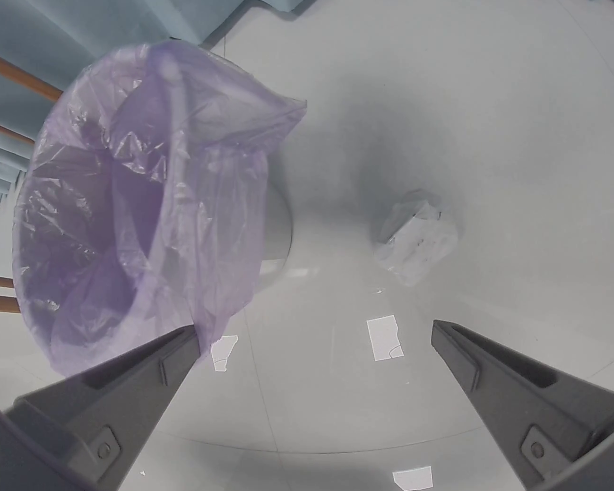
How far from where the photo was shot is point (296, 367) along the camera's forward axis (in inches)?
12.51

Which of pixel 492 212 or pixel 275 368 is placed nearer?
pixel 492 212

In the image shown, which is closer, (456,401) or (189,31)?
(456,401)

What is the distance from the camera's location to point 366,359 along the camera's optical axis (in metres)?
0.295

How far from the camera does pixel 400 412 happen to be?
27.9 centimetres

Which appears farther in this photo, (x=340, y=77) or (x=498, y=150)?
(x=340, y=77)

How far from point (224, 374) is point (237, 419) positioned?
7.9cm

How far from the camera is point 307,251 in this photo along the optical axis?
1.056ft

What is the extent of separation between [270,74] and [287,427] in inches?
22.02

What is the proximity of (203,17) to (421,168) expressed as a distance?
474 millimetres

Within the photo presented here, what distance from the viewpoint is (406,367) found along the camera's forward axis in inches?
11.09

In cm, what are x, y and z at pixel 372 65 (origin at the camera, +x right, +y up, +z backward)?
(10.3, 28.1, -31.1)

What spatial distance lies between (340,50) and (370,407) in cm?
54.0

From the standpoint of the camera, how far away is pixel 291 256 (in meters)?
0.327

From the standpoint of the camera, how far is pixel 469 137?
0.274 meters

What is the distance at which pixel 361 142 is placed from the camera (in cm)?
31.2

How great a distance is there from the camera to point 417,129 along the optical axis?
0.964ft

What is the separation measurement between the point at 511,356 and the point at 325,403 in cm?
31.0

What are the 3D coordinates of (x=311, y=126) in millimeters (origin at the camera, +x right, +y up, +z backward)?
(6, 173, -330)

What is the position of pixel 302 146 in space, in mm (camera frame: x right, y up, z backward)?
(-7, 142, -332)

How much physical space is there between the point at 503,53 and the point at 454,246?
0.353 meters
